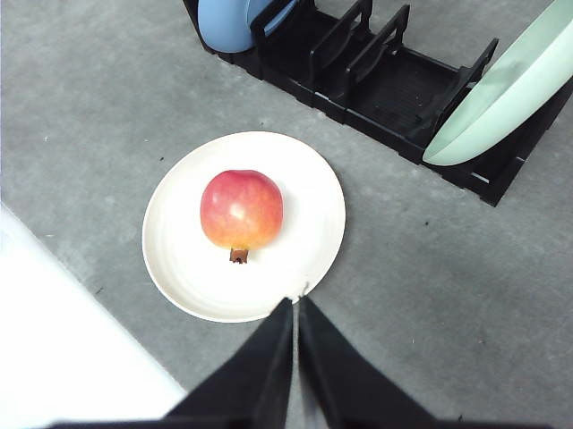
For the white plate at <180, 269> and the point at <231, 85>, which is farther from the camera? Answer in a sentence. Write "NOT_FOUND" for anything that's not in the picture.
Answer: The point at <231, 85>, it's more distant.
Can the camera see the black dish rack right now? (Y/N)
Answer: Y
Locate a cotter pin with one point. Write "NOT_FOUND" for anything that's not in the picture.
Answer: NOT_FOUND
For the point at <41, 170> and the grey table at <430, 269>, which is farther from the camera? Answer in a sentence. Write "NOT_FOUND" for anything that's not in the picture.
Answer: The point at <41, 170> lies farther out.
